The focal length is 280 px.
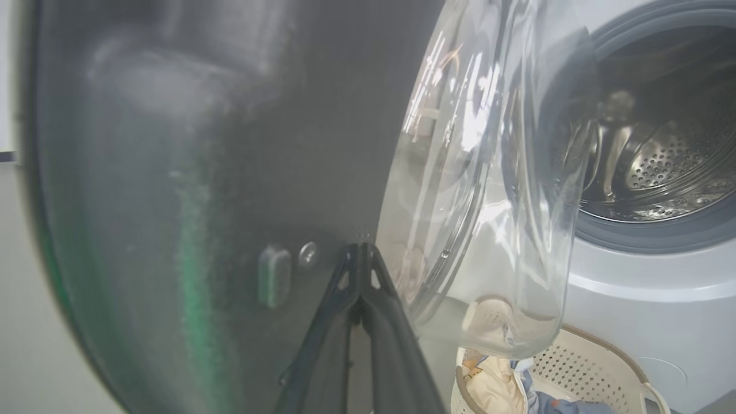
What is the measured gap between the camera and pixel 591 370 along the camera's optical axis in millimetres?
480

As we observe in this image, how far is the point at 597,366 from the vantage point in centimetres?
47.3

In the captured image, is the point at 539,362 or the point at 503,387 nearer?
the point at 503,387

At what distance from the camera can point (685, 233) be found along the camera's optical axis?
374 mm

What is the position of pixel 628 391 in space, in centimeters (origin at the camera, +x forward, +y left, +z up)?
(42.6, -40.7, -29.6)

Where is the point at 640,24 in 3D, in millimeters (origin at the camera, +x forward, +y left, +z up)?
(307, -311, 203)

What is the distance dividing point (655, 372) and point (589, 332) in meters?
0.123

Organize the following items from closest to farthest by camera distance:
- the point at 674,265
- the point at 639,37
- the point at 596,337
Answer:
1. the point at 639,37
2. the point at 674,265
3. the point at 596,337

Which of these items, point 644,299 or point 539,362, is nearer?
point 644,299

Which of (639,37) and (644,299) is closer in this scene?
(639,37)

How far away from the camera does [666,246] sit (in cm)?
39.1

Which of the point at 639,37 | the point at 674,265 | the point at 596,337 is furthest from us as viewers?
the point at 596,337

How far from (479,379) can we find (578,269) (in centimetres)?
24.1

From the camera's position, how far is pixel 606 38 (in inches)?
12.72

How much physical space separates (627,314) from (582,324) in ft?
0.222

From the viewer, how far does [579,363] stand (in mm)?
491

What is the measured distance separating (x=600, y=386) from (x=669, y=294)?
19.4cm

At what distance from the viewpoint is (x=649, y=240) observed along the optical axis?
1.313 ft

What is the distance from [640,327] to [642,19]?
0.445 meters

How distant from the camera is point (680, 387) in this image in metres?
0.445

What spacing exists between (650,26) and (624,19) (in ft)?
0.094

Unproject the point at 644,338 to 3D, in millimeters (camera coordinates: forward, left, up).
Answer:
(443, -448, -220)

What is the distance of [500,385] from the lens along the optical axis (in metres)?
0.435
